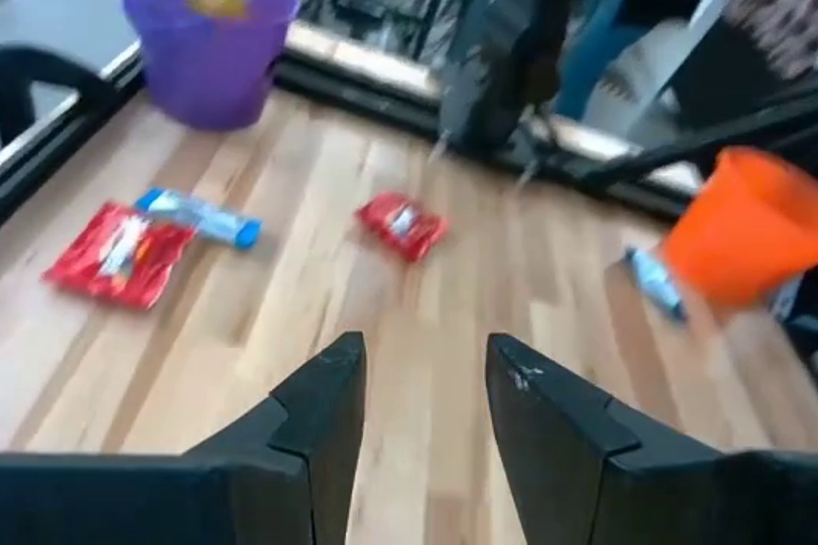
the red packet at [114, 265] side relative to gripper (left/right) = left
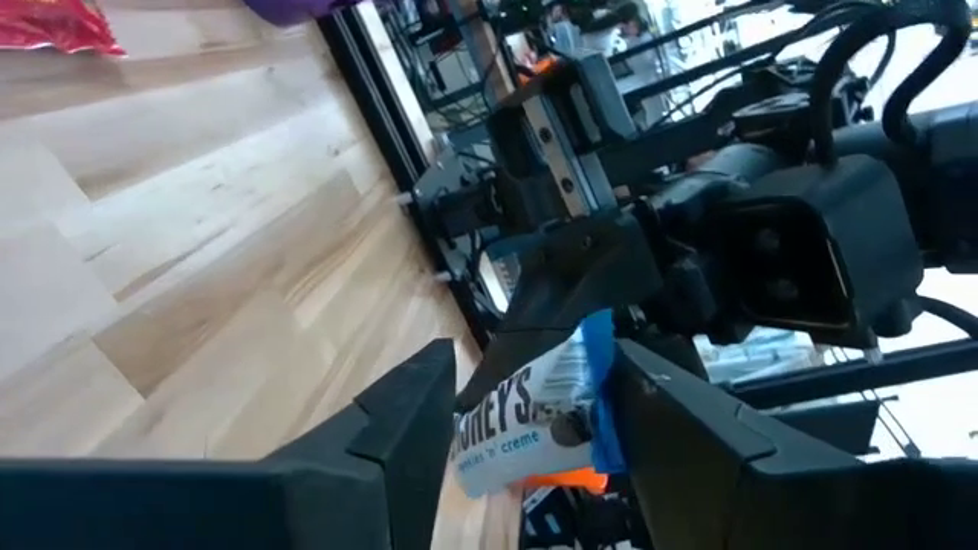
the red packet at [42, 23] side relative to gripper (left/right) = left
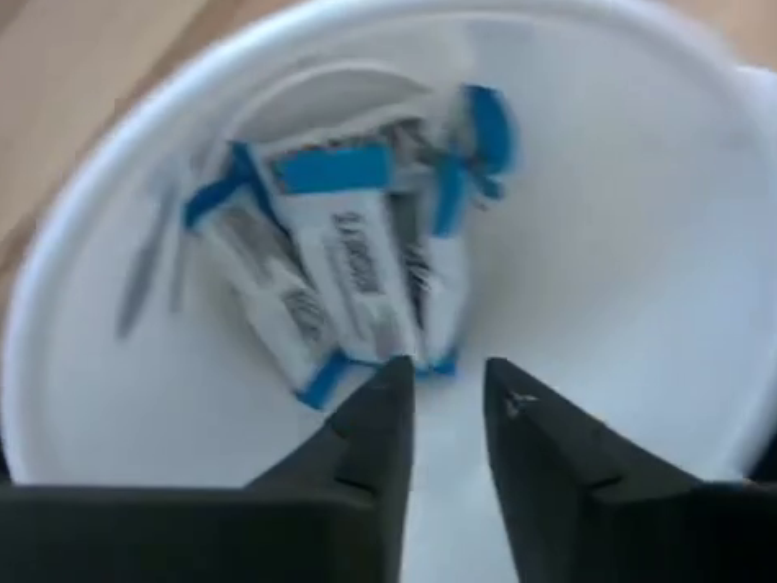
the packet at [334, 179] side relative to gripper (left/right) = left
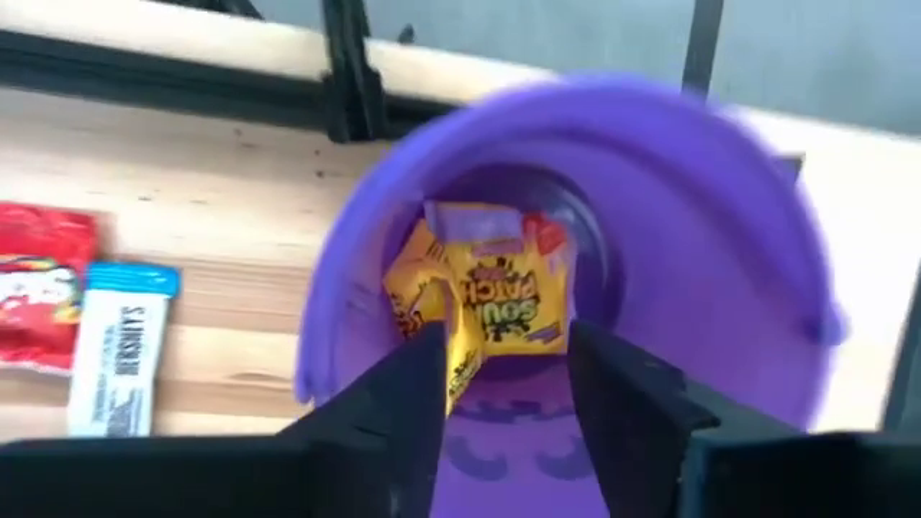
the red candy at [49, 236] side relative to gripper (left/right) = left
